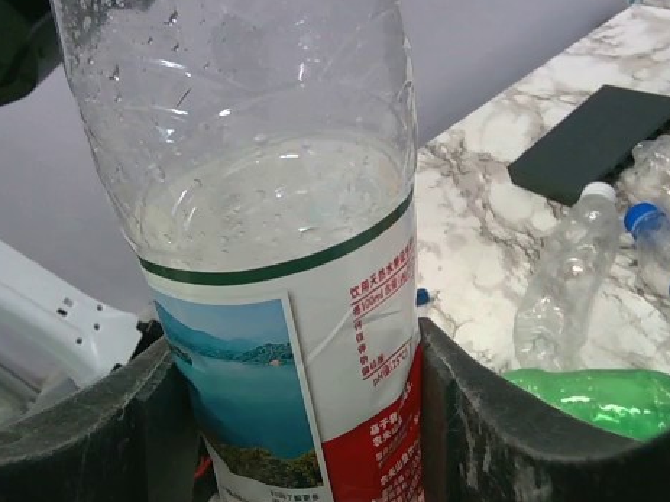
If the items were listed from top to bottom as they appear in the image, would the green bottle @ (637, 404) come before the blue cap @ (637, 213)?
No.

If the next step is grabbing the green bottle @ (637, 404), which way, left or right in the camera image, should the gripper head?
Right.

Which side of the photo, top or bottom, should a crop start from so that the green bottle @ (637, 404) disappears before the blue cap @ (637, 213)?
Bottom.

